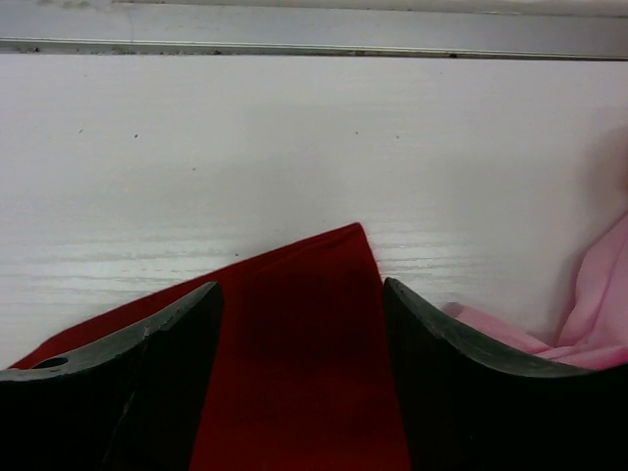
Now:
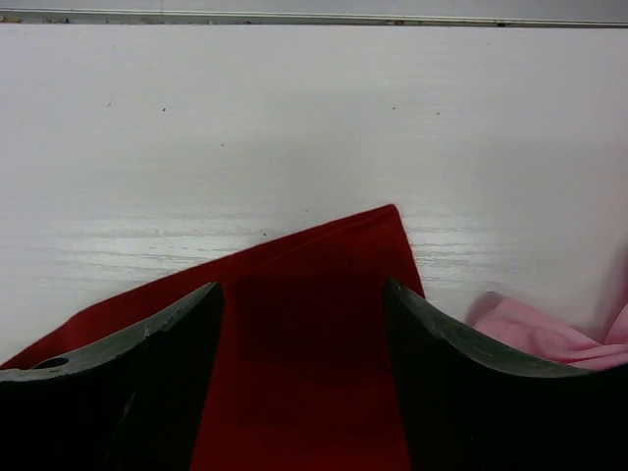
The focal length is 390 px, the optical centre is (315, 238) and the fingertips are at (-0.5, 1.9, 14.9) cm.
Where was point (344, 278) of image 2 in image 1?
[314, 294]
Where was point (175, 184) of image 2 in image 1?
[147, 208]
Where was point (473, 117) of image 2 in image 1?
[431, 140]
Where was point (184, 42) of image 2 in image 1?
[155, 71]
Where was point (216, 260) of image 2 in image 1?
[190, 280]
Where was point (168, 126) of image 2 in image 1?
[140, 151]
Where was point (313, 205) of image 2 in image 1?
[283, 225]
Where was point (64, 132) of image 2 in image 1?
[35, 159]
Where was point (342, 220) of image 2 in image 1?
[311, 239]
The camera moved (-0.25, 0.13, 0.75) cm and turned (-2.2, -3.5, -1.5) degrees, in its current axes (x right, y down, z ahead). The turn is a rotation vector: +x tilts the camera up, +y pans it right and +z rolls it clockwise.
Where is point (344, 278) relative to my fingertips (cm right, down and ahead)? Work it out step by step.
Same point in image 1: (314, 294)
Lens distortion: small
Without the rotation = (314, 294) rotated by (2.2, 3.5, 1.5) degrees = (337, 279)
Disparity in x = 337 - 344 = -7 px, too small to triangulate
Depth ~ 16.0 cm
Right of the camera = (x - centre x) * depth / focal length = (344 - 315) * 16.0 / 390 = 1.2 cm
Down from the camera = (y - centre y) * depth / focal length = (278 - 238) * 16.0 / 390 = 1.6 cm
Offset = (right, down, depth) - fingertips = (1.2, 1.6, 16.0) - (-0.5, 1.9, 14.9) = (1.7, -0.3, 1.1) cm
Between the fingers? maybe
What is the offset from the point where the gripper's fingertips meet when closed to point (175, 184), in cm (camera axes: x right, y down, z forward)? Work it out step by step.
Same point in image 1: (147, 208)
Lens distortion: small
Without the rotation = (147, 208) rotated by (2.2, 3.5, 1.5) degrees = (175, 190)
Disparity in y = 190 - 184 = 6 px, too small to triangulate
Depth ~ 16.5 cm
Right of the camera = (x - centre x) * depth / focal length = (175 - 315) * 16.5 / 390 = -5.9 cm
Down from the camera = (y - centre y) * depth / focal length = (184 - 238) * 16.5 / 390 = -2.3 cm
Offset = (right, down, depth) - fingertips = (-5.9, -2.3, 16.5) - (-0.5, 1.9, 14.9) = (-5.4, -4.2, 1.6) cm
Between the fingers? no
